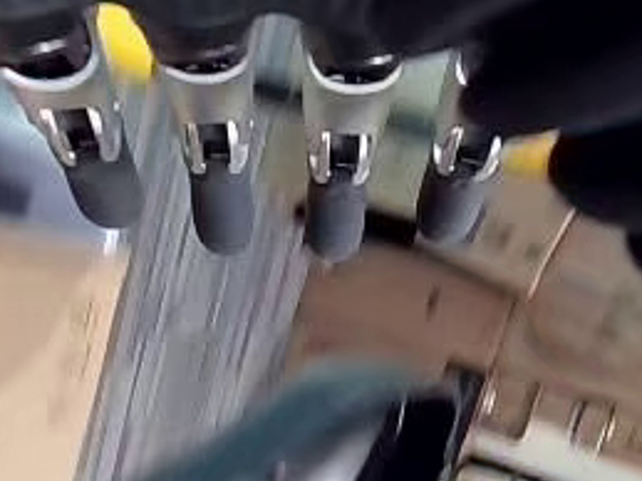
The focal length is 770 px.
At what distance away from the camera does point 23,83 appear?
0.399 feet

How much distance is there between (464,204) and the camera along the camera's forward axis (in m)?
0.152

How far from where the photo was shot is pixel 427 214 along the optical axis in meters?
0.158

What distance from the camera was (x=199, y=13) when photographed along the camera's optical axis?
88 mm

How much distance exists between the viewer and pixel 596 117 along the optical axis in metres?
0.067

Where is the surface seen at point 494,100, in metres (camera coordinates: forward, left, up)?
(0.075, -0.015, 0.012)

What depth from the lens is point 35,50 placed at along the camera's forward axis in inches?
4.33

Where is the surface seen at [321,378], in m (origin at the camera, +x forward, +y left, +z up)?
(0.251, 0.000, -0.045)

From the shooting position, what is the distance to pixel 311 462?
0.754ft

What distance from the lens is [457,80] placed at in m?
0.088

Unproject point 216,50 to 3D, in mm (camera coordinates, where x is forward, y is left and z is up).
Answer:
(121, 15, 26)

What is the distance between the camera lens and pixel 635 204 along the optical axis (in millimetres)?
75
